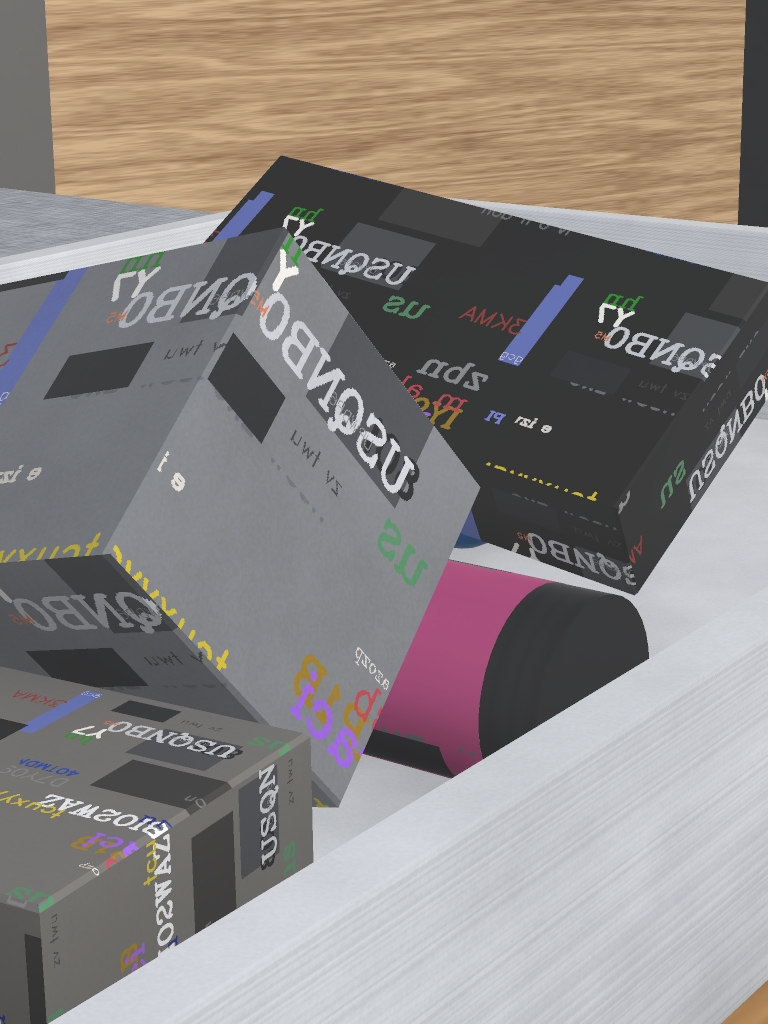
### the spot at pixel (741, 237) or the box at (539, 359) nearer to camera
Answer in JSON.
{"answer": "box at (539, 359)"}

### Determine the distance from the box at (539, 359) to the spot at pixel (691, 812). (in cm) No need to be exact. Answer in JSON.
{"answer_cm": 24}

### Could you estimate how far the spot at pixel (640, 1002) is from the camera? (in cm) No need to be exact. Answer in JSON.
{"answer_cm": 36}

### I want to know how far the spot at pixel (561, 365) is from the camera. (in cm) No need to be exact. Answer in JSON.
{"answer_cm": 58}

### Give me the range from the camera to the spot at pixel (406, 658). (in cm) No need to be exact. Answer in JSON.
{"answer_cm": 47}

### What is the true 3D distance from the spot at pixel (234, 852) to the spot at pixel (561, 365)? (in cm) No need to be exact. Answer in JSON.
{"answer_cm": 29}

